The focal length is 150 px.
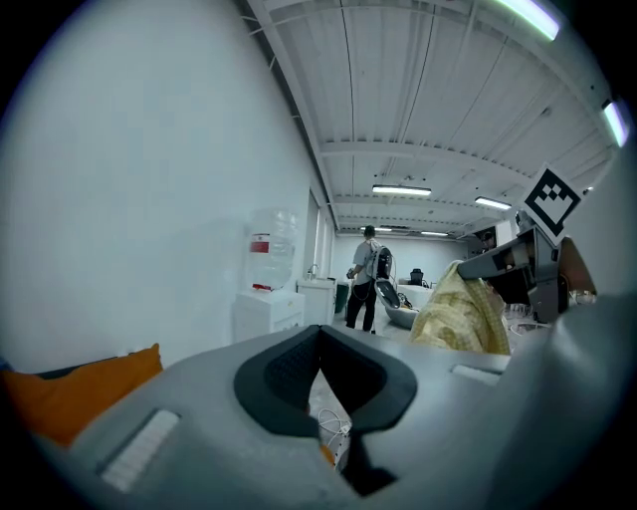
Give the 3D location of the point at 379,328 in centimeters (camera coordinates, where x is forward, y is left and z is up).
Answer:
(235.6, -110.7, -134.5)

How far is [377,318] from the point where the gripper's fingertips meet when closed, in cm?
333.0

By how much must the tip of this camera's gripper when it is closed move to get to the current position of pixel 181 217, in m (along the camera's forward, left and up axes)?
(0.386, 0.573, 0.196)

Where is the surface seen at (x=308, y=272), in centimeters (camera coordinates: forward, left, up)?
(227.0, 13.1, -31.6)

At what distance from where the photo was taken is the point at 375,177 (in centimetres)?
283.4

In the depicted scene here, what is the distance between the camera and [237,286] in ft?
2.864

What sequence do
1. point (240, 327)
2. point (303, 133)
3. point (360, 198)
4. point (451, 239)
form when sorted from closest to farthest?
1. point (240, 327)
2. point (303, 133)
3. point (360, 198)
4. point (451, 239)

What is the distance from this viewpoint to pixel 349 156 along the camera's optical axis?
2.319 meters

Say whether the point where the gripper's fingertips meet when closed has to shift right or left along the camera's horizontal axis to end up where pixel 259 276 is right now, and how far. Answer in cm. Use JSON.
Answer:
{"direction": "left", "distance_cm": 30.9}

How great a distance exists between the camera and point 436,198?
315.0 cm

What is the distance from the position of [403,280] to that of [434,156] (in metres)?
4.047

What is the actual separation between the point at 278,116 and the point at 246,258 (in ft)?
4.484

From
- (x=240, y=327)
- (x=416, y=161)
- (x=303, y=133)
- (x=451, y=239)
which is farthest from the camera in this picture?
(x=451, y=239)

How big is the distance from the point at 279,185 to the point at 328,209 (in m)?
3.024

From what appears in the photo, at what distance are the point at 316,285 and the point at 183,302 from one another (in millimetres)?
1515

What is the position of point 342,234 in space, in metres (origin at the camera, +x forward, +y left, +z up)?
(5.070, -0.899, 0.589)

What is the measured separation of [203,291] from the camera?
2.036ft

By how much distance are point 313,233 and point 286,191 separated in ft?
6.289

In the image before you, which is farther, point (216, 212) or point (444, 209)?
point (444, 209)

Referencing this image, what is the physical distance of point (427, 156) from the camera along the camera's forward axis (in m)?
1.708

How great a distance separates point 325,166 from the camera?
262.2 cm

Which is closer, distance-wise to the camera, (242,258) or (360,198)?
(242,258)

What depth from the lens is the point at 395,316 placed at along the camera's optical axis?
2460mm

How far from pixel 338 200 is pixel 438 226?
352.0cm

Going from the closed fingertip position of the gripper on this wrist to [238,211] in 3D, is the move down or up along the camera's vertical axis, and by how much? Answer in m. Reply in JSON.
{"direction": "up", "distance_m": 0.300}

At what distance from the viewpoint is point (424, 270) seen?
4.504 metres
